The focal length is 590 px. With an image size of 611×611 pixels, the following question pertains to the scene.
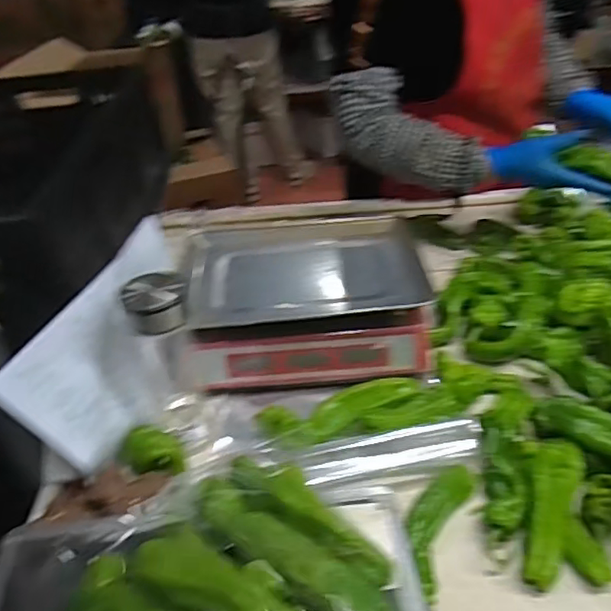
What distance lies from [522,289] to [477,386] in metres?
0.215

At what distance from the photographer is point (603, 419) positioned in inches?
24.28

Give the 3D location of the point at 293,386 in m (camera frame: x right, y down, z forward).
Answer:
(-0.016, 0.107, 0.793)

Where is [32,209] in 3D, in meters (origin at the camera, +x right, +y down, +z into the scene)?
(-0.340, -0.119, 0.741)

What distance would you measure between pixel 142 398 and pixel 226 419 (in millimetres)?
112

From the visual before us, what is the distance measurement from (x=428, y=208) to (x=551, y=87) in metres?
0.300

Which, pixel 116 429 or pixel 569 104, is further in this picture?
pixel 569 104

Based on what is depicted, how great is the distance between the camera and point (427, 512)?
601 mm

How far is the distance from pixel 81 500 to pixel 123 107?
57.8 centimetres

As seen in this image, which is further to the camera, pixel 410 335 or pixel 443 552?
pixel 410 335

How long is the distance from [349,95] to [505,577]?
677mm

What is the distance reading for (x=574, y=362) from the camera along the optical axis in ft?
2.277

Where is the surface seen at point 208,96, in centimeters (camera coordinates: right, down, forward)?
(-42.8, -91.9, 261.7)

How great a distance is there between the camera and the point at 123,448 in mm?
674

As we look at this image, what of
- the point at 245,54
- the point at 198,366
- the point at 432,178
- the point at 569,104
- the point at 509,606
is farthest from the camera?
the point at 245,54

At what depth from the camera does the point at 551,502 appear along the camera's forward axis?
0.581 metres

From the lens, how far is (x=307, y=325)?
0.773 metres

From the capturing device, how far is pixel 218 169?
2.375m

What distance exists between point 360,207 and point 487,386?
536mm

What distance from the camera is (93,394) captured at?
62.3cm

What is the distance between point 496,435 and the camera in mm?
657

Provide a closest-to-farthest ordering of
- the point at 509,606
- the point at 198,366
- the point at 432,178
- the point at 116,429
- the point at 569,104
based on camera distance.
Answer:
the point at 509,606 < the point at 116,429 < the point at 198,366 < the point at 432,178 < the point at 569,104

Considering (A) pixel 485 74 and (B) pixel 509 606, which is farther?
(A) pixel 485 74
